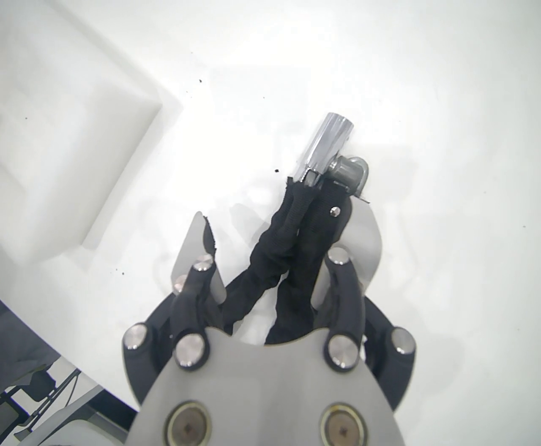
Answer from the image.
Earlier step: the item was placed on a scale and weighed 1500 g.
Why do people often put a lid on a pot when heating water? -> A lid traps heat, so the water boils sooner.
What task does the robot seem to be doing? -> Picking up or handling a sleeved lock
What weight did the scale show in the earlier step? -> 1500 g
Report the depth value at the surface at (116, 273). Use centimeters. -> 18.4 centimetres, roughly.
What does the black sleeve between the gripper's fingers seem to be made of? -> It seems to be made of fabric.
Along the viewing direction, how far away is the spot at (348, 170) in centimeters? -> It's 11.5 centimetres away.
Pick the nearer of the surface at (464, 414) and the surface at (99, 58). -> Going with the surface at (99, 58).
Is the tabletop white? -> Yes, it is white.
